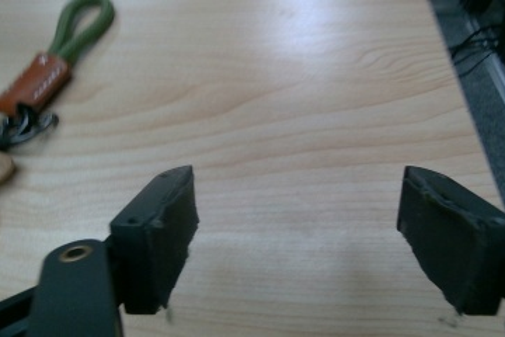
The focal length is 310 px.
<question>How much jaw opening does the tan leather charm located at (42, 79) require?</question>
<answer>0.020 m</answer>
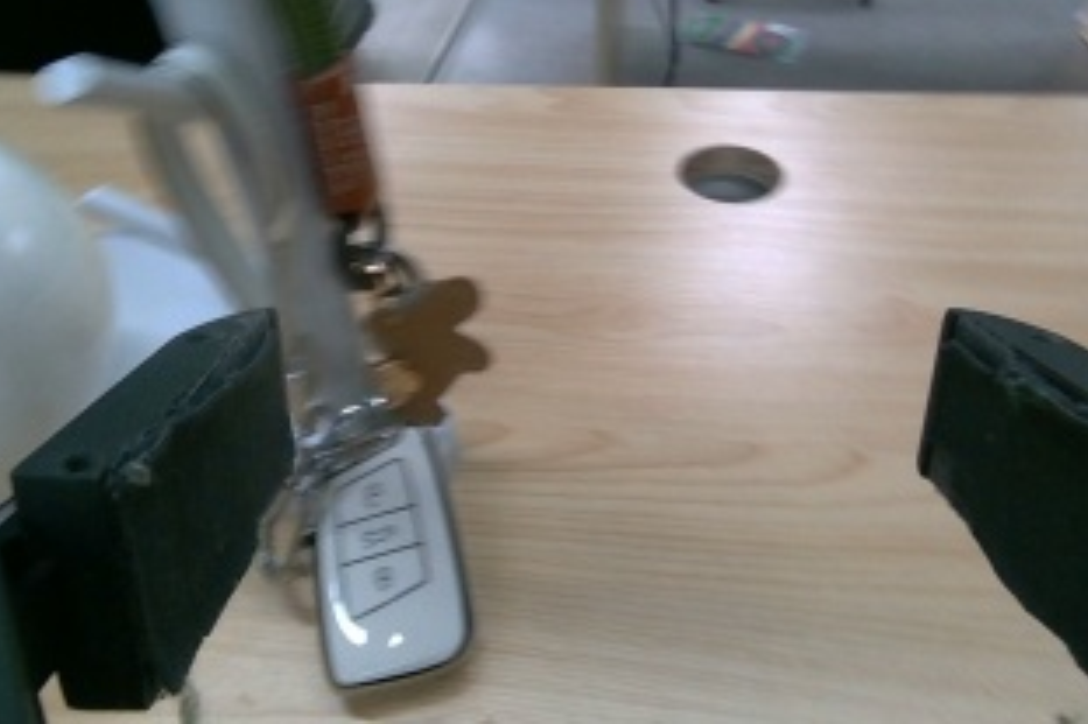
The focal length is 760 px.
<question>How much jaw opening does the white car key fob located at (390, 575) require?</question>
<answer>0.038 m</answer>
